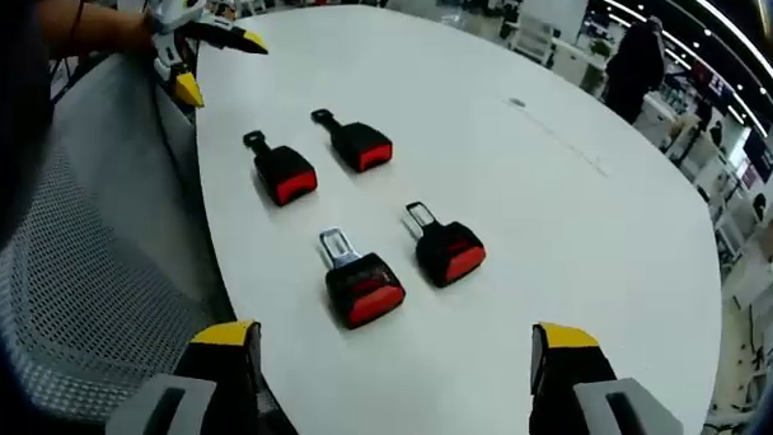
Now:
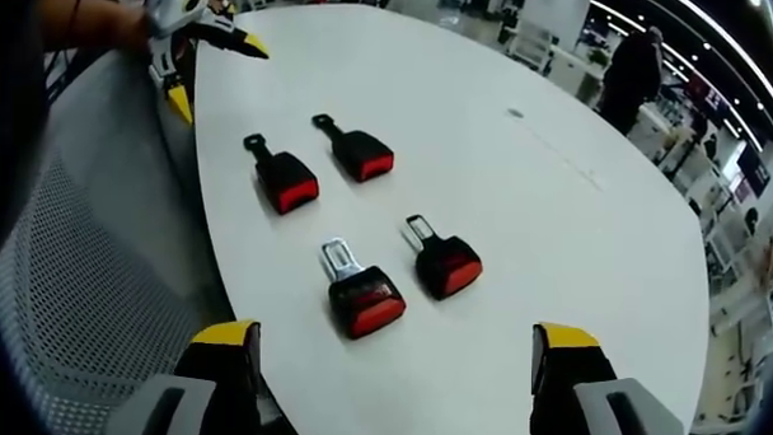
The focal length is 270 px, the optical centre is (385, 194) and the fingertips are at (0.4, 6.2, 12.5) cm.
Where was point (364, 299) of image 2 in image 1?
[362, 286]
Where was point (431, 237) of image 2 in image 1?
[432, 223]
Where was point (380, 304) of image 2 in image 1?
[378, 291]
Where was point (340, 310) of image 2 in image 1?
[337, 299]
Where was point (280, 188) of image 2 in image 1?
[278, 181]
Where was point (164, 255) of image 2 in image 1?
[165, 247]
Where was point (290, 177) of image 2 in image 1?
[288, 169]
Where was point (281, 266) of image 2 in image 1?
[279, 256]
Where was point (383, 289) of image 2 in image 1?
[381, 276]
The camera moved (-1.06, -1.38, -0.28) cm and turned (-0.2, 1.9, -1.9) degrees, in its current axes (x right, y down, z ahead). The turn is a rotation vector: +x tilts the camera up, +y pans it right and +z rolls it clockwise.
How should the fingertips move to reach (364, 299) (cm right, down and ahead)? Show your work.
Same point in image 1: (362, 286)
Lens distortion: too large to triangulate
Depth by eye: about 19.6 cm
Right of the camera: about -1.6 cm
Down from the camera: about 8.0 cm
From the fingertips = (right, down, depth) - fingertips = (-1.6, 8.0, 19.6) - (0.4, 6.2, 12.5) = (-2.0, 1.8, 7.1) cm
Would closing now pinch that exact spot? no
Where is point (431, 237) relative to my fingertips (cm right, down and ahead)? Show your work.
Same point in image 1: (432, 223)
Lens distortion: small
With the camera's turn undone = (432, 223) rotated by (0.2, -1.9, 1.9) degrees = (422, 223)
Shift in y = 223 - 237 = -14 px
Pixels from centre = 223 - 194 = 29 px
Depth = (focal length * move down - pixels from centre * move ahead) / shift = (270 * (-1.38) - 29 * (-0.28)) / (-14) = (-372.6 - (-8.12)) / (-14) = -364.48 / (-14) = 26.0 cm
Right of the camera = (x - centre x) * depth / focal length = (431 - 385) * 26.0 / 270 = 4.4 cm
Down from the camera = (y - centre y) * depth / focal length = (237 - 194) * 26.0 / 270 = 4.1 cm
From the fingertips = (right, down, depth) - fingertips = (4.4, 4.1, 26.0) - (0.4, 6.2, 12.5) = (4.0, -2.1, 13.5) cm
Would closing now pinch that exact spot? no
